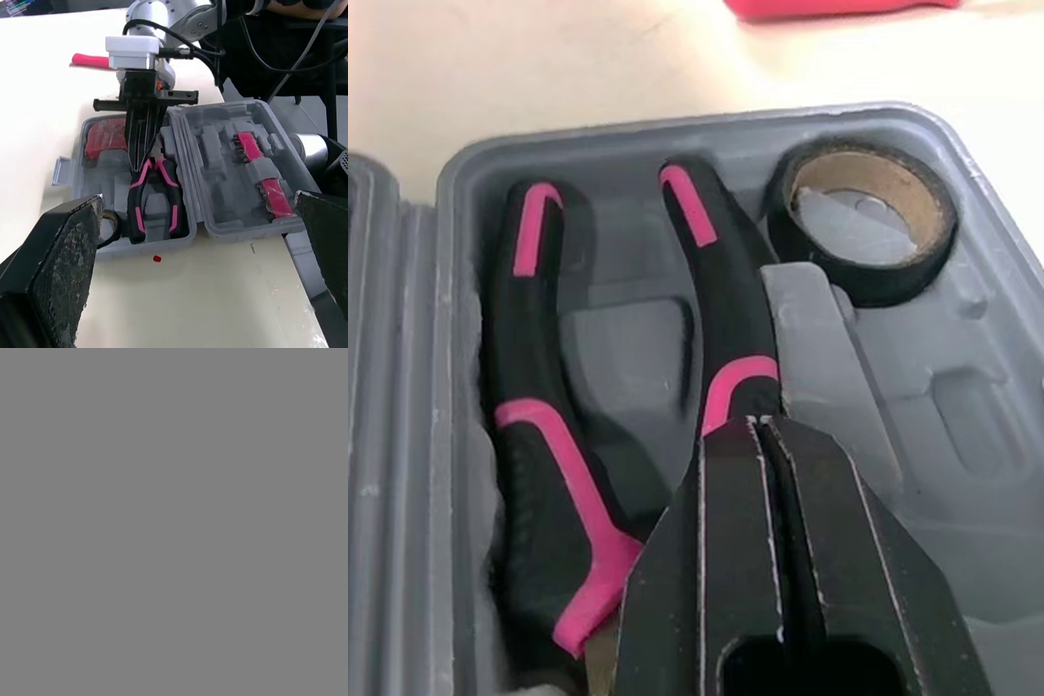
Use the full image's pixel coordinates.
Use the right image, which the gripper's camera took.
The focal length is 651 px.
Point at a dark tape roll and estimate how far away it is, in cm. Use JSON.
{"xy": [879, 276], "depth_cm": 12.8}
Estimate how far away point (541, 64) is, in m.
0.181
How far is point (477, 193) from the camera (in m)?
0.135
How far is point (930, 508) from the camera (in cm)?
10.8
